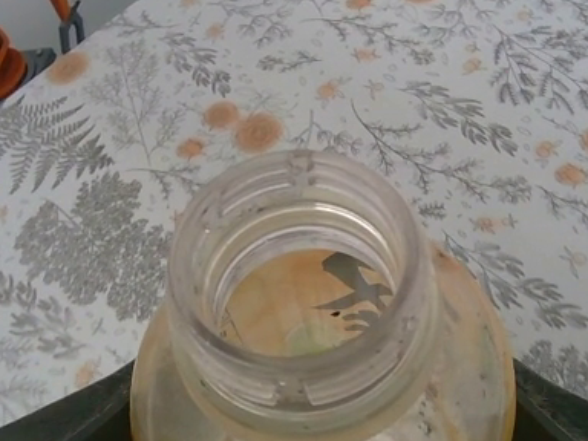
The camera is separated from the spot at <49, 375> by 41 cm.
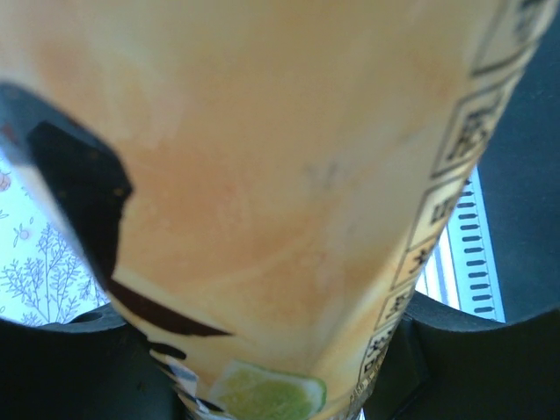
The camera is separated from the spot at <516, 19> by 4 cm.
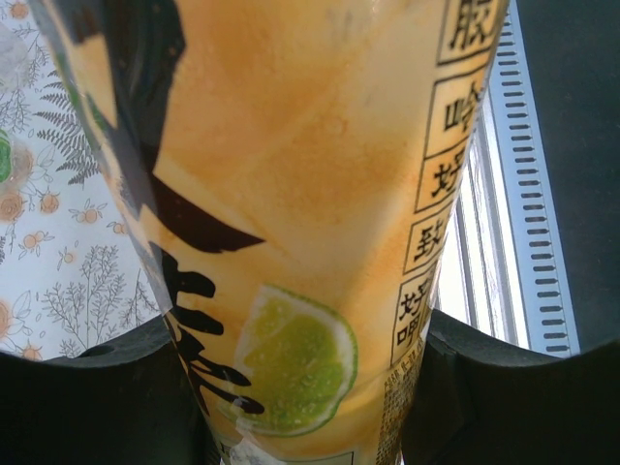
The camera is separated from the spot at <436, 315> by 10 cm.
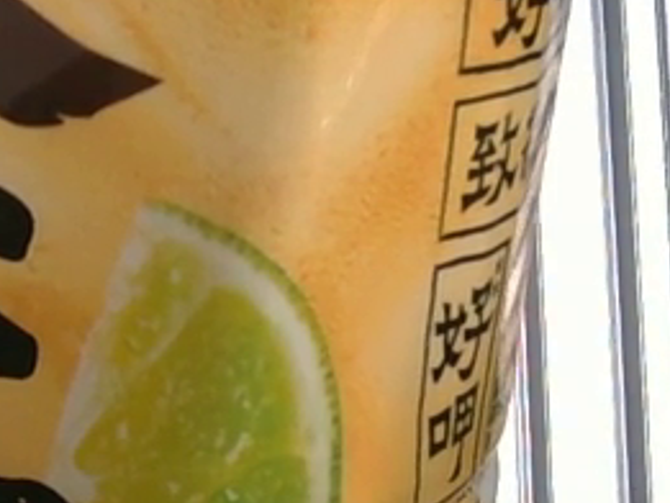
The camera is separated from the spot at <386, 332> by 6 cm.
